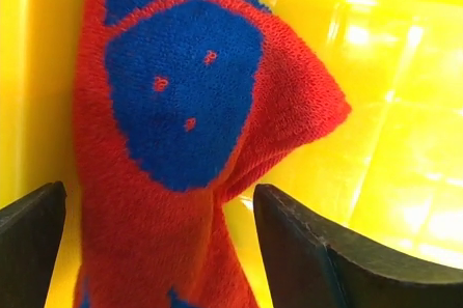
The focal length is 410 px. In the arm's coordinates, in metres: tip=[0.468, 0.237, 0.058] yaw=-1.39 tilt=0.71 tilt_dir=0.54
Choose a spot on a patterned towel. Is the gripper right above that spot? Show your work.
Patterned towel: at (181, 152)
Where the gripper would land: (158, 190)
Gap right in the picture ≈ 0.014 m
Gap up in the picture ≈ 0.019 m
Picture right, in the arm's axes = (cos(yaw), sin(yaw)) = (cos(-1.39), sin(-1.39)) = (0.180, -0.984)
Picture up, in the arm's axes = (-sin(yaw), cos(yaw)) = (0.984, 0.180)
Move = gap right × picture right + gap up × picture up = 0.014 × (0.180, -0.984) + 0.019 × (0.984, 0.180) = (0.021, -0.010) m
Goal = tip + move = (0.468, 0.237) + (0.021, -0.010) = (0.489, 0.227) m
Length of the move = √(0.021² + (-0.010)²) = 0.023 m
Lined up (within 0.02 m)? 0.023 ≥ 0.02, so no
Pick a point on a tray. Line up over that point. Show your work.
Tray: at (422, 101)
Where the gripper would land: (158, 190)
Gap right in the picture ≈ 0.091 m
Gap up in the picture ≈ 0.032 m
Picture right, in the arm's axes = (cos(yaw), sin(yaw)) = (cos(-1.39), sin(-1.39)) = (0.180, -0.984)
Picture up, in the arm's axes = (-sin(yaw), cos(yaw)) = (0.984, 0.180)
Move = gap right × picture right + gap up × picture up = 0.091 × (0.180, -0.984) + 0.032 × (0.984, 0.180) = (0.048, -0.084) m
Goal = tip + move = (0.468, 0.237) + (0.048, -0.084) = (0.516, 0.153) m
Length of the move = √(0.048² + (-0.084)²) = 0.097 m
Lined up to begin with (within 0.02 m)? 0.097 ≥ 0.02, so no
